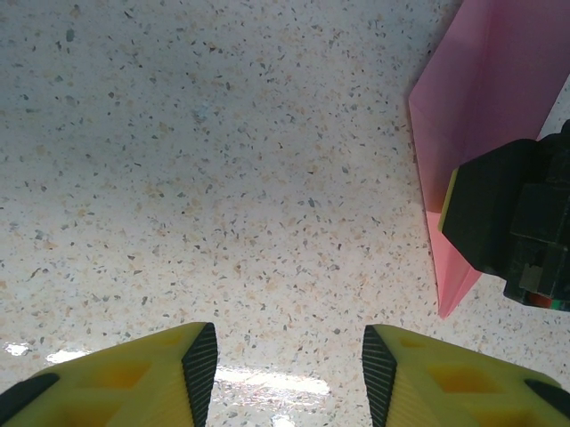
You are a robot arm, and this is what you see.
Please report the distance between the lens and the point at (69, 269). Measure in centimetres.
15.7 centimetres
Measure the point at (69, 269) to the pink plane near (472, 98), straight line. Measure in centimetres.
24.2 centimetres
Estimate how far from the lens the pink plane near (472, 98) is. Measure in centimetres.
21.3 centimetres
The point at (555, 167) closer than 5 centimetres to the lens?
no
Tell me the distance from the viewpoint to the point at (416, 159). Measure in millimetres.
204 millimetres
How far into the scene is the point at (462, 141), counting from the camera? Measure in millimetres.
213 millimetres
